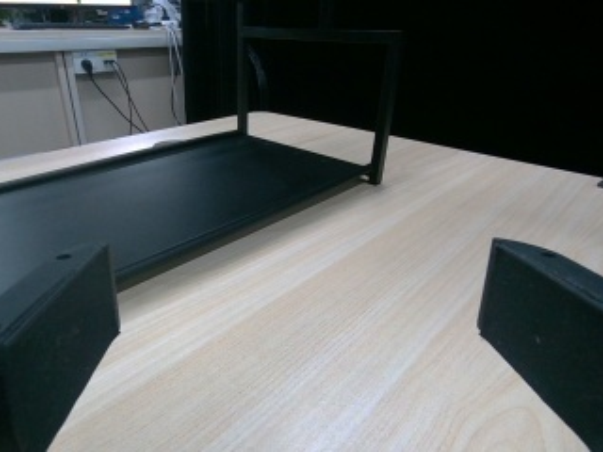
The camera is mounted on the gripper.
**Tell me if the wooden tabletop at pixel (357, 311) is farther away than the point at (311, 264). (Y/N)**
N

